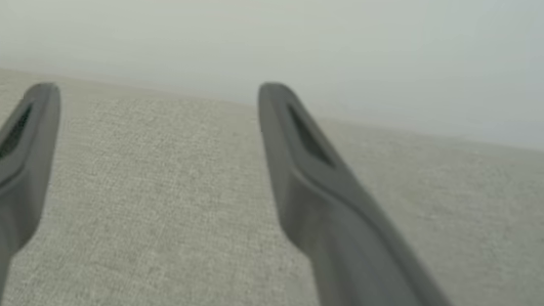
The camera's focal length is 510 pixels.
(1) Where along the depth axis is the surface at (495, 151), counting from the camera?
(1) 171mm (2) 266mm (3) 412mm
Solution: (3) 412mm
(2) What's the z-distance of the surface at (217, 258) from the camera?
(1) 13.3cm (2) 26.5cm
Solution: (2) 26.5cm
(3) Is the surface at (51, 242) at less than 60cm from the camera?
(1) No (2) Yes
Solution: (2) Yes
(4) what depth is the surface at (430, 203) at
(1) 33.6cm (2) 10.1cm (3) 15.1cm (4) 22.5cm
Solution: (1) 33.6cm
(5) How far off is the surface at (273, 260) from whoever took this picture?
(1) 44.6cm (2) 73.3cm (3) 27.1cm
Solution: (3) 27.1cm
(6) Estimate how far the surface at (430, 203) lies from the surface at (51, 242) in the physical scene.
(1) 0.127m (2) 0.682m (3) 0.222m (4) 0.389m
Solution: (3) 0.222m
